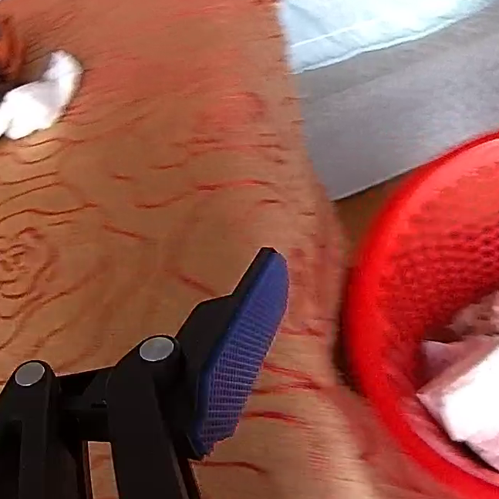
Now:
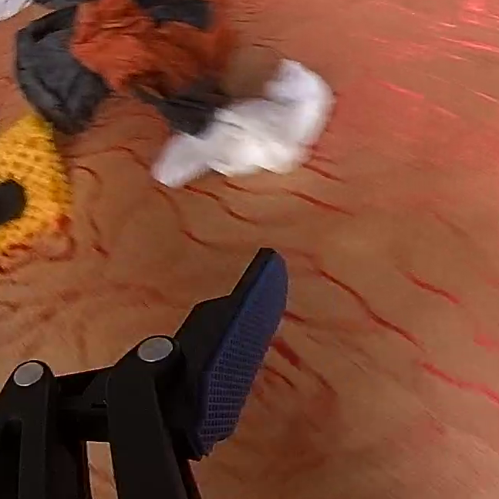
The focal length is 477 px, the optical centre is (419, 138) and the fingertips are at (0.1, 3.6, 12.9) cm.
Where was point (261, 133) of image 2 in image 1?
[31, 103]
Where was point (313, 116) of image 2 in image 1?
[67, 86]
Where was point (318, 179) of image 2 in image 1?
[70, 126]
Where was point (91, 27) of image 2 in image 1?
out of view
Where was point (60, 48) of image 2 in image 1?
out of view
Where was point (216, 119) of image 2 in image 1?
[4, 99]
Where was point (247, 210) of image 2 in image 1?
[30, 156]
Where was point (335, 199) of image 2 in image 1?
[79, 136]
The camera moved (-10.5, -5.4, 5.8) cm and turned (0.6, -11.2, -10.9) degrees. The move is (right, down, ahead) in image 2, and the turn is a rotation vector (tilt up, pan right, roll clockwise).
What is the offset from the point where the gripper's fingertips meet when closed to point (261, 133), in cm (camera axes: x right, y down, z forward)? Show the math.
In image 1: (31, 103)
Lens distortion: too large to triangulate
Depth by eye ≈ 18.2 cm
Right of the camera ≈ -6.3 cm
Down from the camera ≈ -0.2 cm
Offset = (right, down, depth) - fingertips = (-6.3, -0.2, 18.2) - (0.1, 3.6, 12.9) = (-6.4, -3.8, 5.3) cm
Between the fingers? no
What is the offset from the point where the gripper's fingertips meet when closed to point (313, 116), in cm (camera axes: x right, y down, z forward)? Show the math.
In image 1: (67, 86)
Lens distortion: too large to triangulate
Depth by eye ≈ 20.3 cm
Right of the camera = (x - centre x) * depth / focal length = (313 - 419) * 20.3 / 477 = -4.5 cm
Down from the camera = (y - centre y) * depth / focal length = (116 - 138) * 20.3 / 477 = -0.9 cm
Offset = (right, down, depth) - fingertips = (-4.5, -0.9, 20.3) - (0.1, 3.6, 12.9) = (-4.6, -4.5, 7.4) cm
Between the fingers? no
